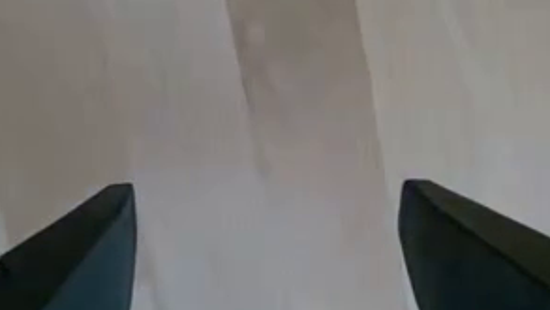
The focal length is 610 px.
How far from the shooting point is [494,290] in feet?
0.268

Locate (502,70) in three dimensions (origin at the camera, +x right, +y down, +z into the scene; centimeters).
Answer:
(8.7, -3.3, 24.7)

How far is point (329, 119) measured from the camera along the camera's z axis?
9.11 inches

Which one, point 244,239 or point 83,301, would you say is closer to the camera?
point 83,301

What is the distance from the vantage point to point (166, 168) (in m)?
0.218

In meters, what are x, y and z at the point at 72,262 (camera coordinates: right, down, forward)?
(-0.025, 0.013, 0.073)

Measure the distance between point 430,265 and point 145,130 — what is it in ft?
0.435

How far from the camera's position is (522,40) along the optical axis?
24.7 cm

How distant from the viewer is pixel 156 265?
0.728ft

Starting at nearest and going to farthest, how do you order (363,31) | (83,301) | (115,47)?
(83,301) → (115,47) → (363,31)

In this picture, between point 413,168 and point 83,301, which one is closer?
point 83,301

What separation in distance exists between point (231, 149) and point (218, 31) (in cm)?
4.3

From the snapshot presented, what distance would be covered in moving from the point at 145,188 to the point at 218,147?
30 mm

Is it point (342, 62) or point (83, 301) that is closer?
point (83, 301)

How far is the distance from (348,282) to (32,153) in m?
0.128

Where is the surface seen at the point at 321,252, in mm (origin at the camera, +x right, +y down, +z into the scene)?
(17, 37, 239)

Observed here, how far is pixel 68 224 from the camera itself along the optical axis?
0.084 m

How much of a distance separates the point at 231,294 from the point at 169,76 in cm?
8.4

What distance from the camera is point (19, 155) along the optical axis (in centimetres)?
20.3

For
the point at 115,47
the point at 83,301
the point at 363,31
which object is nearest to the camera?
the point at 83,301

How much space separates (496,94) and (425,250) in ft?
0.518

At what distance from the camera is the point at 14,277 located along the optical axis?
0.069 metres

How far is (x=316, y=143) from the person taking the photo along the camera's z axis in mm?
231
